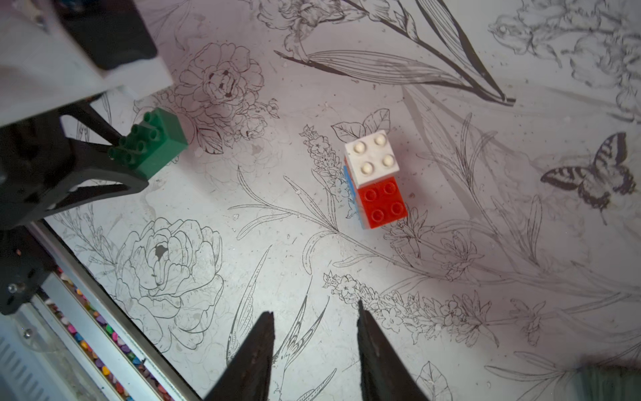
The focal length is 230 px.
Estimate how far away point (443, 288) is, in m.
0.221
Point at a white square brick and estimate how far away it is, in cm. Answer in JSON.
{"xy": [372, 164], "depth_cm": 16.7}
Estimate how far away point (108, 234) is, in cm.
26.8
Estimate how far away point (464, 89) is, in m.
0.246
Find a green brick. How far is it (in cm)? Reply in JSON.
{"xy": [154, 142], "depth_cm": 18.5}
